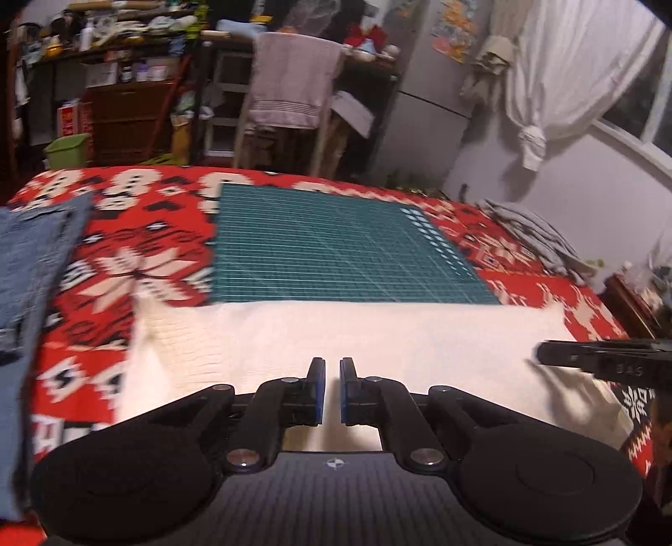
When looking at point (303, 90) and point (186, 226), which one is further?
point (303, 90)

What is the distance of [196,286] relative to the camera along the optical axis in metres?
0.226

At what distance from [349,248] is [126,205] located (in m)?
0.256

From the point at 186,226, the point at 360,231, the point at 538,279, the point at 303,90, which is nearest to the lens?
the point at 186,226

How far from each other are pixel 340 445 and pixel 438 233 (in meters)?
0.338

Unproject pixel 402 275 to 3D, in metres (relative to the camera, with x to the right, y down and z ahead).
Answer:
(0.066, -0.017, 0.310)

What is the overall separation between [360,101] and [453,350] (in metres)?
1.607

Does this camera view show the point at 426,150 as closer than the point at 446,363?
No

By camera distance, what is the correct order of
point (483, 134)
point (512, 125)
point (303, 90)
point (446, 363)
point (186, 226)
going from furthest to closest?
point (483, 134) > point (512, 125) > point (303, 90) > point (186, 226) > point (446, 363)

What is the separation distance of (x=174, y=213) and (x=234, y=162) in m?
1.037

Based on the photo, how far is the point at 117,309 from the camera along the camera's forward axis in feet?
0.607

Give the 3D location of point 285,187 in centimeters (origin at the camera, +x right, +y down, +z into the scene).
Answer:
(-7.0, -14.4, 40.5)

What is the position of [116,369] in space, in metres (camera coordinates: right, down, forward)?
(-0.134, 0.047, 0.152)

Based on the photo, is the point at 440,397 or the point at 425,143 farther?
the point at 425,143

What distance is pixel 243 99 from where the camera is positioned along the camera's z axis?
4.789ft

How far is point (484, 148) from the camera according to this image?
1.508 metres

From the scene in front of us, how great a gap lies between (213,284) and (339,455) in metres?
0.200

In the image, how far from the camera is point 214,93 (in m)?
1.330

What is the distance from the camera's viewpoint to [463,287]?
1.061 feet

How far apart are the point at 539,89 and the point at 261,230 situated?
1.472 metres

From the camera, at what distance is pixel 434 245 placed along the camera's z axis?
381 millimetres

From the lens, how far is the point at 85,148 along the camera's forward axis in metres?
1.093

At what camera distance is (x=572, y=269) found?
0.441 m
